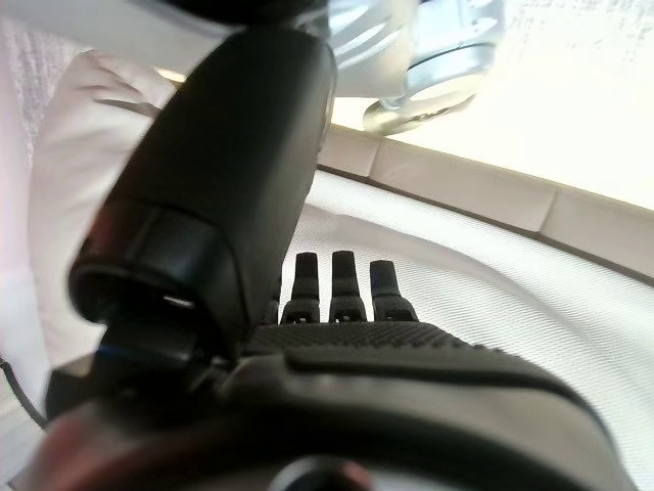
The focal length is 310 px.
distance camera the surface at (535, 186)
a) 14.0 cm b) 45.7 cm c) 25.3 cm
b)
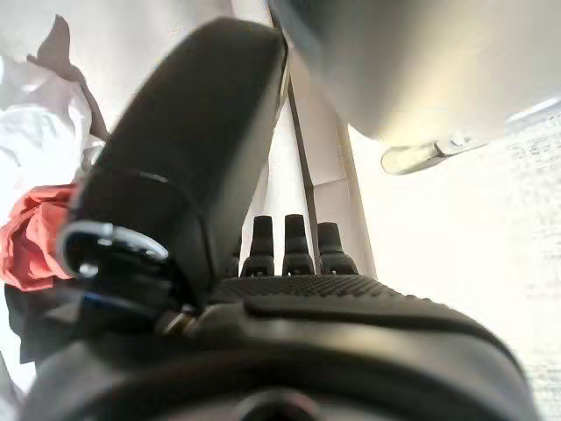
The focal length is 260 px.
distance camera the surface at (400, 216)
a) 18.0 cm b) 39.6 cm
a)
